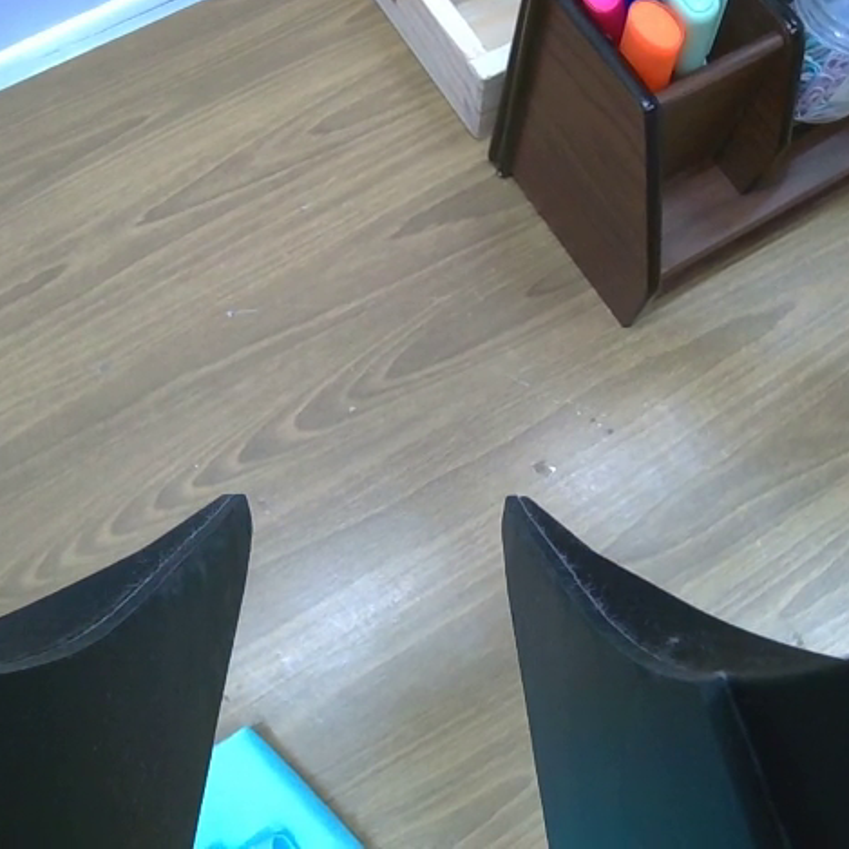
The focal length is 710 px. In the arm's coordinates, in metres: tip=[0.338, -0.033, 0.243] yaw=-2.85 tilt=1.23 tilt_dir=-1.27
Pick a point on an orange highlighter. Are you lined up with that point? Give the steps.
Orange highlighter: pixel (656, 35)
Going straight down, the gripper lands at: (415, 613)
Offset right in the picture ≈ 0.103 m
Offset up in the picture ≈ 0.205 m
Picture right, in the arm's axes = (cos(yaw), sin(yaw)) = (cos(-2.85), sin(-2.85)) = (-0.958, -0.287)
Picture up, in the arm's axes = (-sin(yaw), cos(yaw)) = (0.287, -0.958)
Move = offset right * picture right + offset up * picture up = 0.103 * (-0.958, -0.287) + 0.205 * (0.287, -0.958) = (-0.040, -0.226) m
Target = tip + move = (0.338, -0.033) + (-0.040, -0.226) = (0.298, -0.259) m
Length of the move = sqrt((-0.040)^2 + (-0.226)^2) = 0.230 m
Lined up (within 0.02 m)? 0.230 >= 0.02, so no
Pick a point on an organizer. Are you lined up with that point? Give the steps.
Organizer: pixel (647, 180)
Going straight down, the gripper lands at: (415, 613)
Offset right in the picture ≈ 0.109 m
Offset up in the picture ≈ 0.174 m
Picture right, in the arm's axes = (cos(yaw), sin(yaw)) = (cos(-2.85), sin(-2.85)) = (-0.958, -0.287)
Picture up, in the arm's axes = (-sin(yaw), cos(yaw)) = (0.287, -0.958)
Move = offset right * picture right + offset up * picture up = 0.109 * (-0.958, -0.287) + 0.174 * (0.287, -0.958) = (-0.054, -0.198) m
Target = tip + move = (0.338, -0.033) + (-0.054, -0.198) = (0.284, -0.231) m
Length of the move = sqrt((-0.054)^2 + (-0.198)^2) = 0.205 m
Lined up (within 0.02 m)? 0.205 >= 0.02, so no
